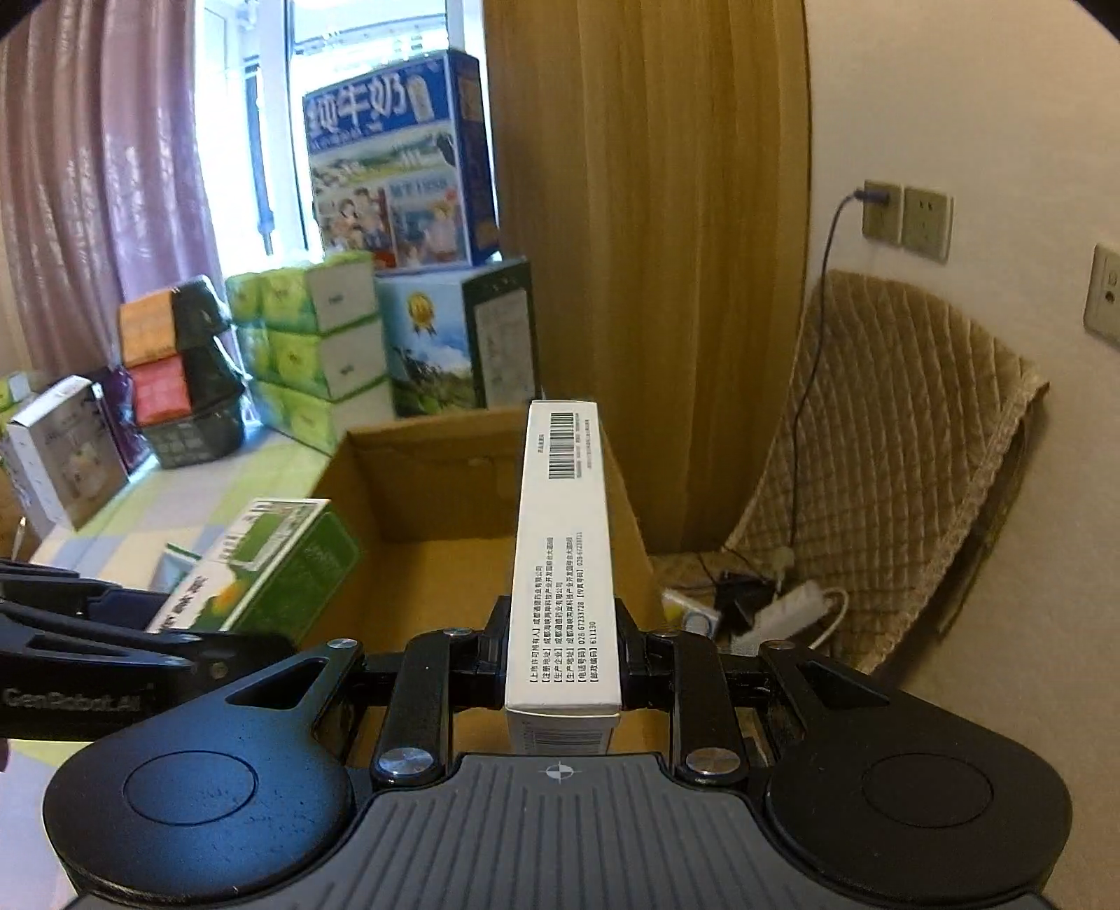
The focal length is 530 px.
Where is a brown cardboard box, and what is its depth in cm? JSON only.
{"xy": [425, 494], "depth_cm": 46.2}
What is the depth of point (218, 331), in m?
0.608
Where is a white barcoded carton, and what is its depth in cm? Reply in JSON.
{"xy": [561, 665], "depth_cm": 9.5}
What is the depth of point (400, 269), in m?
0.608
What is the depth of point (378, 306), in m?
0.592
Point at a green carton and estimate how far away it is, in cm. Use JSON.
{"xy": [274, 570], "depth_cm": 16.6}
